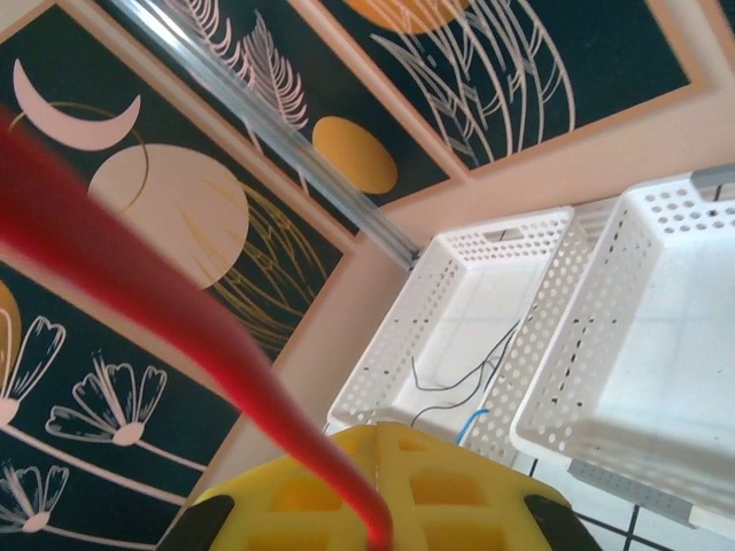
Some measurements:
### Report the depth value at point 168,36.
In this image, the depth of point 168,36 is roughly 74.3 cm.

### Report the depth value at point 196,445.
In this image, the depth of point 196,445 is roughly 73.1 cm.

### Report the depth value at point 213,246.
In this image, the depth of point 213,246 is roughly 77.8 cm.

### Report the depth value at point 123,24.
In this image, the depth of point 123,24 is roughly 72.6 cm.

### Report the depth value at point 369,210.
In this image, the depth of point 369,210 is roughly 92.1 cm.

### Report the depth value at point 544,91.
In this image, the depth of point 544,91 is roughly 53.3 cm.

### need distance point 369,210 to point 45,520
The Euclidean distance from point 369,210 to point 45,520 measures 71.7 cm.

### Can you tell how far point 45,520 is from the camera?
The depth of point 45,520 is 61.9 cm.

